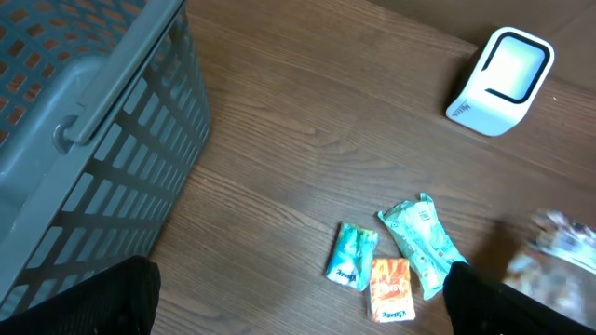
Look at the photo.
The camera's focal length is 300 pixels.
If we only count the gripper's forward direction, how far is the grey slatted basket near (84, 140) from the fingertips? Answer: approx. 7.2 cm
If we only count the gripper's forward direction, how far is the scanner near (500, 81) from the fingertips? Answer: approx. 35.1 cm
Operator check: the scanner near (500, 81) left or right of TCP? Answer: right
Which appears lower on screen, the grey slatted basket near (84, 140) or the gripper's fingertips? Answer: the gripper's fingertips
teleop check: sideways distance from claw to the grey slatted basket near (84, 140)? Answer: left 10.8 cm
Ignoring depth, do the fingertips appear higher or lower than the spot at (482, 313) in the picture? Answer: higher
